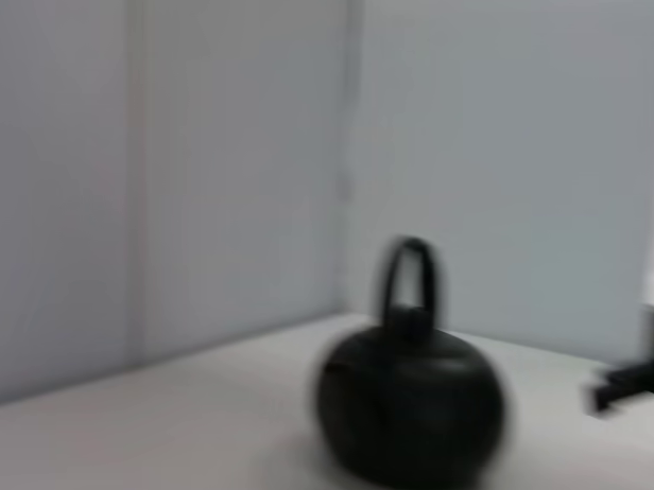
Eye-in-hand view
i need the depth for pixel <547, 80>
Around 78.4 cm.

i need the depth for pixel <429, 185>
Around 87.1 cm.

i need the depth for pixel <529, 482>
Around 43.7 cm.

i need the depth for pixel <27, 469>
Around 40.1 cm.

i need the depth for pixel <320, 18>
Around 82.7 cm.

